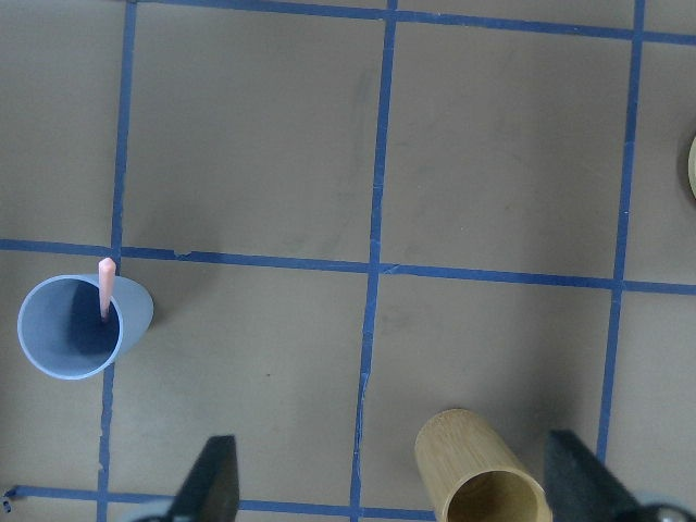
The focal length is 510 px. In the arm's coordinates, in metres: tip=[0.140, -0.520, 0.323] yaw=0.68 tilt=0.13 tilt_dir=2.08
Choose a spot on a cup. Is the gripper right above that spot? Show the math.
Cup: pixel (66, 339)
Going straight down, the gripper lands at: (357, 329)
Gap right in the image ≈ -0.245 m
Gap up in the image ≈ 0.003 m
Image right, in the arm's axes = (cos(yaw), sin(yaw)) = (cos(0.68), sin(0.68)) = (0.778, 0.629)
Image up, in the arm's axes = (-sin(yaw), cos(yaw)) = (-0.629, 0.778)
Move = gap right × image right + gap up × image up = -0.245 × (0.778, 0.629) + 0.003 × (-0.629, 0.778) = (-0.192, -0.152) m
Goal = tip + move = (0.140, -0.520) + (-0.192, -0.152) = (-0.052, -0.672) m
Length of the move = √((-0.192)² + (-0.152)²) = 0.245 m
Lined up (within 0.02 m)? 0.245 ≥ 0.02, so no
